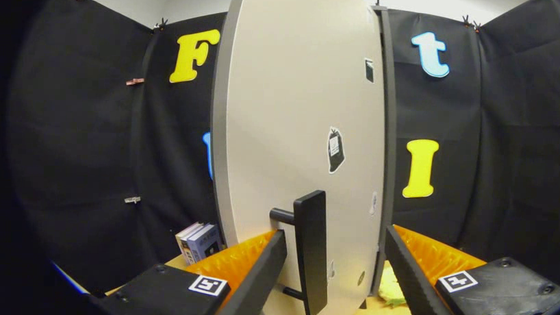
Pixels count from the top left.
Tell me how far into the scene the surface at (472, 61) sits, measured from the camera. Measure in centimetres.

69.4 centimetres

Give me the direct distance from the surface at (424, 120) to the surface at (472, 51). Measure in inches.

20.8 inches

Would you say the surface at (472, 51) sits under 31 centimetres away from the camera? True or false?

false

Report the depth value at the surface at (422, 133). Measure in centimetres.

85.3 centimetres

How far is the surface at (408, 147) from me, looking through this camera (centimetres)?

88.4 centimetres

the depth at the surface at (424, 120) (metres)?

0.840 metres

